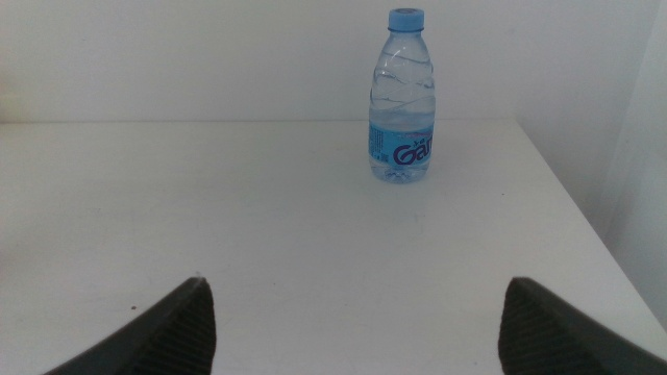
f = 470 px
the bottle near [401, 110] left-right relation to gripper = right
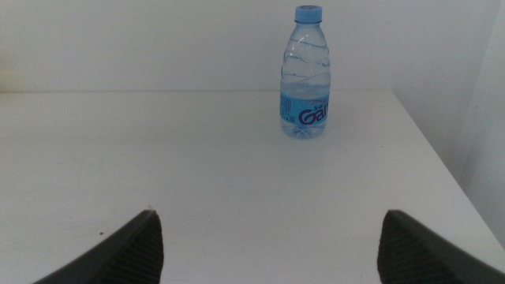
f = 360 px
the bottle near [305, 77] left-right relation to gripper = right
